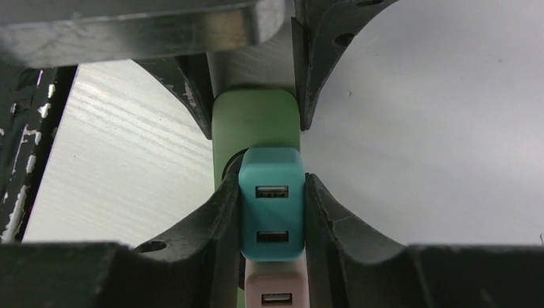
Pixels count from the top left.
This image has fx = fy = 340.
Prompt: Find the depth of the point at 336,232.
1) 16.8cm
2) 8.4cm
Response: 2)

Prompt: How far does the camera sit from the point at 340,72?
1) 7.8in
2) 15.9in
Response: 1)

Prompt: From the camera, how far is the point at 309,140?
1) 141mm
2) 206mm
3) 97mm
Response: 2)

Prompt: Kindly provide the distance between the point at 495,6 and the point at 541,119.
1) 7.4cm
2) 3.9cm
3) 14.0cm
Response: 1)

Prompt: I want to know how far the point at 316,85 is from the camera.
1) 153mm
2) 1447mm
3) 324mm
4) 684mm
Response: 1)

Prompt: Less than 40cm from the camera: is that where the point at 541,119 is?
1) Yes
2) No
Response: 1)

